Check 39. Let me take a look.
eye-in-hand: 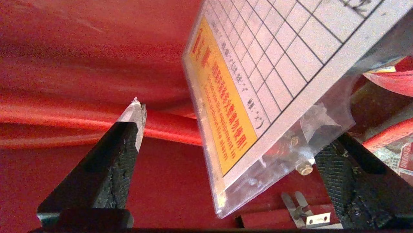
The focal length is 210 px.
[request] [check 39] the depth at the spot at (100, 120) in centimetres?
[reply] Approximately 15.9 centimeters
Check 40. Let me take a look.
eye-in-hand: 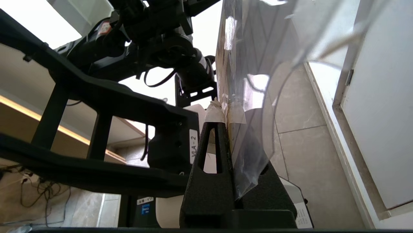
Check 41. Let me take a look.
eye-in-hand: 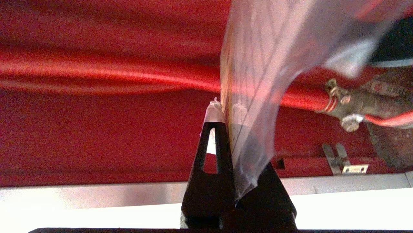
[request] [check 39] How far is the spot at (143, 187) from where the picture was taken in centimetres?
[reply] Approximately 22.7 centimeters
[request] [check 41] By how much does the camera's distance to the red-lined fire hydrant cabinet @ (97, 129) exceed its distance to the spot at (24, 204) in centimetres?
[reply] Approximately 5.6 centimeters
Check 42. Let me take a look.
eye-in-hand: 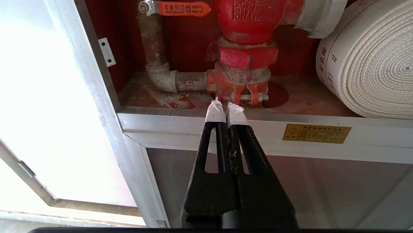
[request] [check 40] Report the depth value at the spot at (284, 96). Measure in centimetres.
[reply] Approximately 148.6 centimeters
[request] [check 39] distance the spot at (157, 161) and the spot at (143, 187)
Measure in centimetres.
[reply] Approximately 3.5 centimeters
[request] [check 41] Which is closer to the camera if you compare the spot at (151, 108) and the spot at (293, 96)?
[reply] The spot at (293, 96)
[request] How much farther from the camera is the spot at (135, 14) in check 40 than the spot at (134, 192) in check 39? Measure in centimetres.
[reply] 17.5 centimeters
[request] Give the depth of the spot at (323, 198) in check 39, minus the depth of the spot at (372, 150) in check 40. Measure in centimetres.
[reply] -54.3 centimeters
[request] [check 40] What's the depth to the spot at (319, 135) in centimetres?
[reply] Approximately 128.4 centimeters
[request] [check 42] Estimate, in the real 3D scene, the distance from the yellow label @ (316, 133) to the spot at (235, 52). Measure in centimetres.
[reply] Approximately 17.4 centimeters
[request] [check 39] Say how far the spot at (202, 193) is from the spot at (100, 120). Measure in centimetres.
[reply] Approximately 14.7 centimeters
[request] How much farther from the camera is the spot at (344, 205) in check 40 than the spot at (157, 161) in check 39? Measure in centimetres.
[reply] 81.9 centimeters
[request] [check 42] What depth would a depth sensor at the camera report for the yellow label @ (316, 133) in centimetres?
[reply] Approximately 32.1 centimeters
